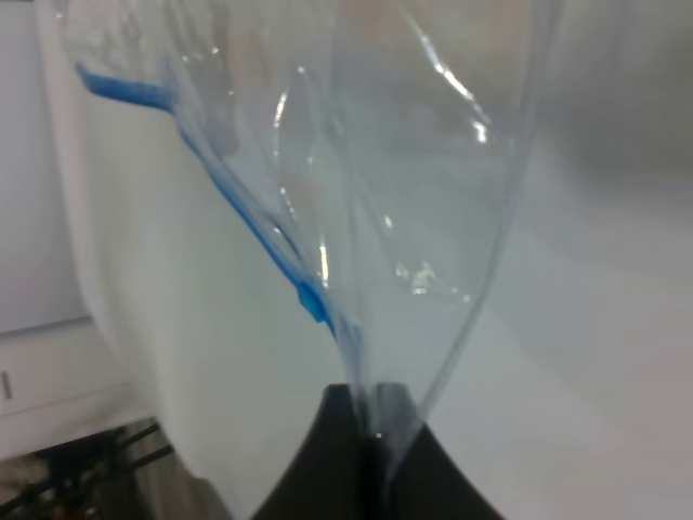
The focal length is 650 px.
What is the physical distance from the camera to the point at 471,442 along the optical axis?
197 millimetres

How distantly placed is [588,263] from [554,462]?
55 millimetres

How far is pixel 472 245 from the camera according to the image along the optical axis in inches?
7.46

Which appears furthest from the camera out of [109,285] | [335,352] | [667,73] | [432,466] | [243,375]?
[109,285]

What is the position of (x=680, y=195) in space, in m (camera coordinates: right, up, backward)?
(0.064, 0.013, -0.126)

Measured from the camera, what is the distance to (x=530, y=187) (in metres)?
0.158

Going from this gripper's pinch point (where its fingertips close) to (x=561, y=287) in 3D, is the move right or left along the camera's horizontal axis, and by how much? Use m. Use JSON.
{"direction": "right", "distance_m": 0.047}

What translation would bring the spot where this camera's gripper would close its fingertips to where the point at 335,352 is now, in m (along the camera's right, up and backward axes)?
(-0.008, -0.005, -0.143)

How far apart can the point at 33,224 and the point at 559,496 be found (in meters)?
0.737

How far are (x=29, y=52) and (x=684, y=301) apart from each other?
2.423 ft

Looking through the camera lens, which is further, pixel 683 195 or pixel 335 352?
pixel 335 352

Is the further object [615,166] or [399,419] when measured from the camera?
[615,166]

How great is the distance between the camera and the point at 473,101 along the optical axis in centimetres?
17.9

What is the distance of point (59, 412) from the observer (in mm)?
1409

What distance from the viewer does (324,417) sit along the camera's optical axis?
10.1 centimetres

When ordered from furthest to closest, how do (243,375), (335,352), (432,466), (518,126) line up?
(243,375), (335,352), (518,126), (432,466)

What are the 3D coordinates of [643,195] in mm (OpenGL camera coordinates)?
(60, 14, -133)

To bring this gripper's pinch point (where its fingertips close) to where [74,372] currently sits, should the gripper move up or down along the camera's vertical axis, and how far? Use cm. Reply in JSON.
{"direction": "down", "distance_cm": 19.7}

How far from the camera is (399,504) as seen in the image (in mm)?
80

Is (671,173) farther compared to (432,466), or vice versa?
(671,173)

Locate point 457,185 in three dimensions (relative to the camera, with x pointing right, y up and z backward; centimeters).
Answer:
(3.3, 2.3, -19.1)

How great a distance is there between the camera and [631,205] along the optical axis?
0.136 metres

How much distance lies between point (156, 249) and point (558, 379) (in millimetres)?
361

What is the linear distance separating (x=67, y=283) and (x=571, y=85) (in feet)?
2.562

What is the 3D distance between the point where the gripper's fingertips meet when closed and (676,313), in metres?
0.066

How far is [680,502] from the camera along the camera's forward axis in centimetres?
13.9

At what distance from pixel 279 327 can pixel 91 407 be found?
1.280 m
